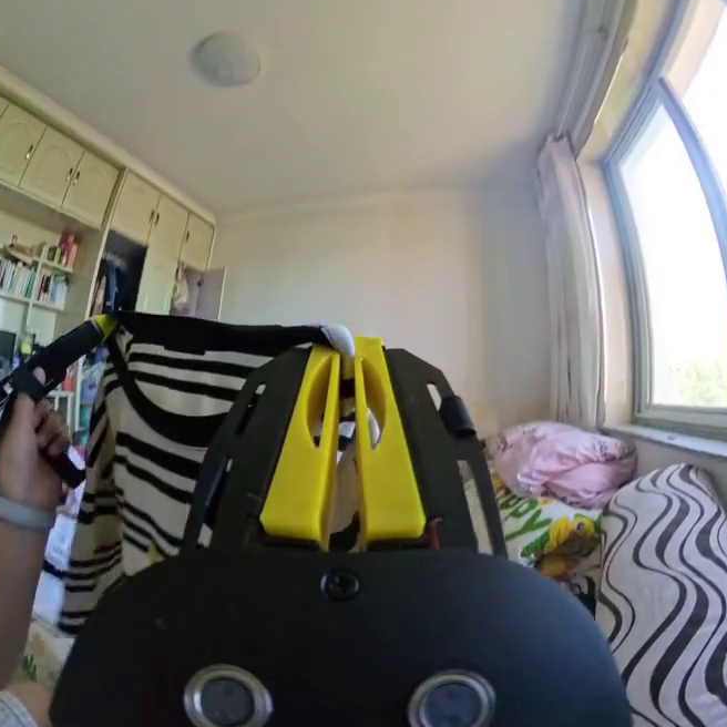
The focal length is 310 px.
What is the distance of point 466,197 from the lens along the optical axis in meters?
2.515

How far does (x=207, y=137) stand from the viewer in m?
1.890

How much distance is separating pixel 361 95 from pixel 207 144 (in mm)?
1341

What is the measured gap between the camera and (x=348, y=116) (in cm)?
180.3

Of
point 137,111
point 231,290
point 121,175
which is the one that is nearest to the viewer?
point 137,111

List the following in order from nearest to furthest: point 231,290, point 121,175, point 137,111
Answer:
point 137,111, point 121,175, point 231,290

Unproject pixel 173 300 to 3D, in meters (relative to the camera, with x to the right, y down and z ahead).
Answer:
(-1.977, -0.637, 2.811)

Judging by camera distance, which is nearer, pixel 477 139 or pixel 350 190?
pixel 477 139

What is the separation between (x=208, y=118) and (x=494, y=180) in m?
2.466

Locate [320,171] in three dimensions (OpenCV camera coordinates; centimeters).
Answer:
(-36.3, -171.4, 243.0)

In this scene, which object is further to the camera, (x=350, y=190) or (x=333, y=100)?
(x=350, y=190)

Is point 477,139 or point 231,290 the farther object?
point 231,290

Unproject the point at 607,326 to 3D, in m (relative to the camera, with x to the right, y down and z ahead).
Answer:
(1.448, -0.195, 1.508)

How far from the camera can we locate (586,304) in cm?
157.9

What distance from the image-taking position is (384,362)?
104 millimetres

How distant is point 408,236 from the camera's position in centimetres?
263.5

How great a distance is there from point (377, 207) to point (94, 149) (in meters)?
2.628

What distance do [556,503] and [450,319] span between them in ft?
5.491

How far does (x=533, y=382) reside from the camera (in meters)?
2.324

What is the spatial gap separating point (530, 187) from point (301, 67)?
2.185m

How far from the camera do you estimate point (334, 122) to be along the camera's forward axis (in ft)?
6.079

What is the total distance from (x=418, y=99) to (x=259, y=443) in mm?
2374

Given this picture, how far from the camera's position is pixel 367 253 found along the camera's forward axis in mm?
2723
